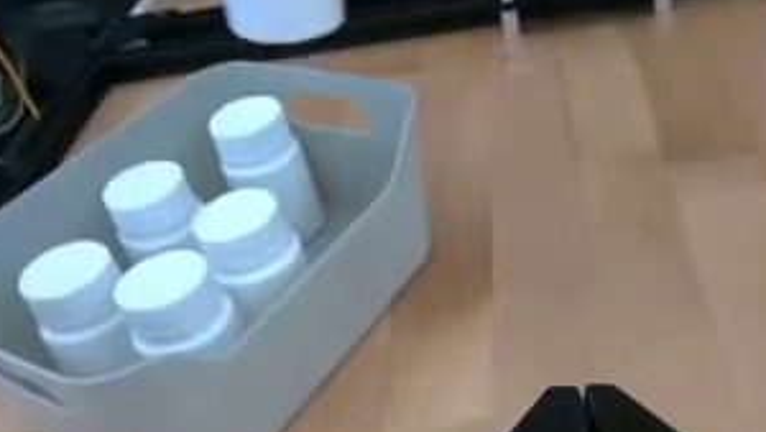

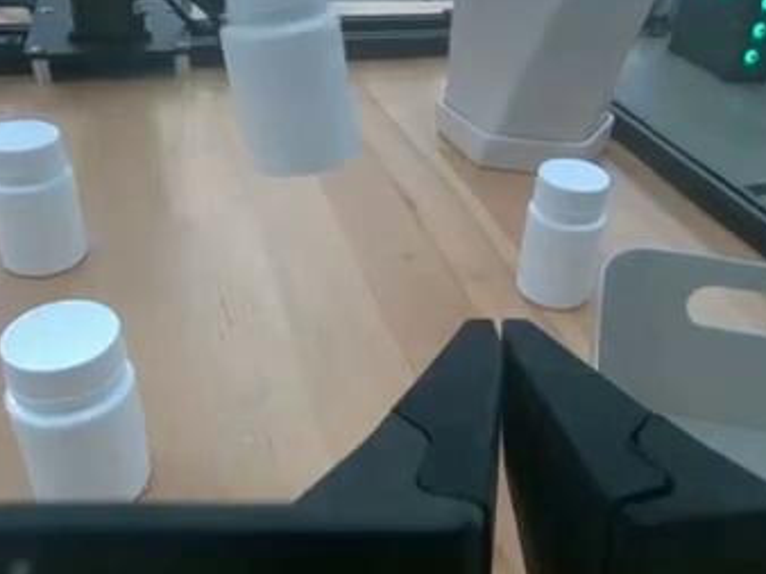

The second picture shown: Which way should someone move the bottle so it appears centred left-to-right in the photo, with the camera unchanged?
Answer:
left
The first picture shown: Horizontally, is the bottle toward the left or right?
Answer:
left
